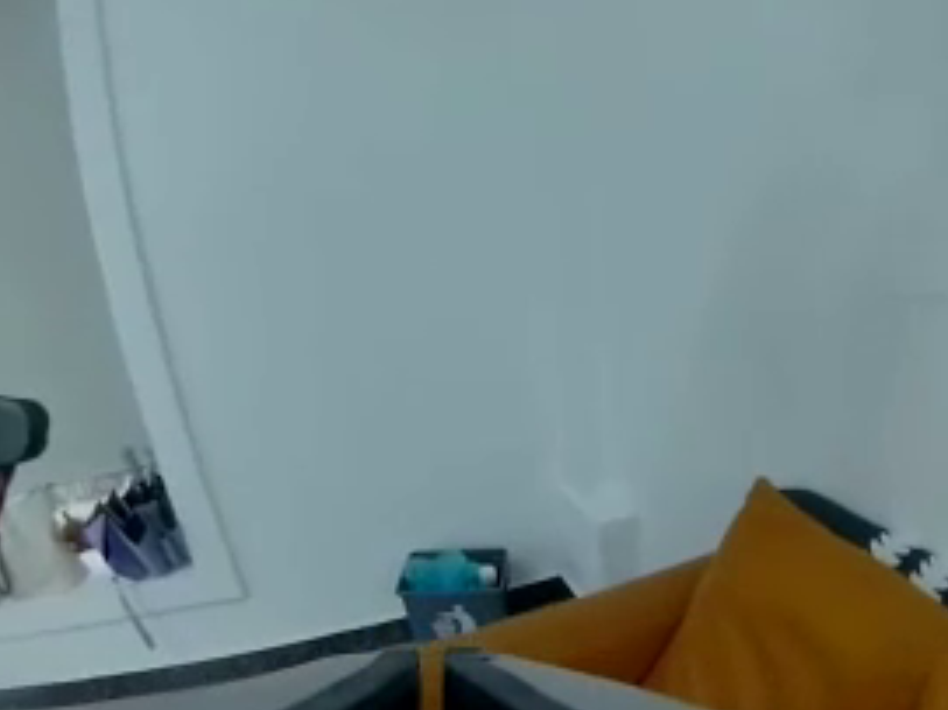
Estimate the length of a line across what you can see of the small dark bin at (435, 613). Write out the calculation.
True size ≈ 25.9 cm
Edge pixels: (400, 594), (505, 594)
Size in pixels = 505 - 400 = 105 px
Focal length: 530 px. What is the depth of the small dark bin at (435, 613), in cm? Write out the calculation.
Distance = focal length · true size / size in pixels = 530 · 25.9 / 105 = 130.7 cm
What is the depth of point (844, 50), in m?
0.470
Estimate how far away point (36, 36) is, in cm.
105.5
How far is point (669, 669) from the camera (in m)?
0.631
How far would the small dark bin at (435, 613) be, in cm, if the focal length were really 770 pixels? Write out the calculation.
Distance = focal length · true size / size in pixels = 770 · 25.9 / 105 = 189.9 cm
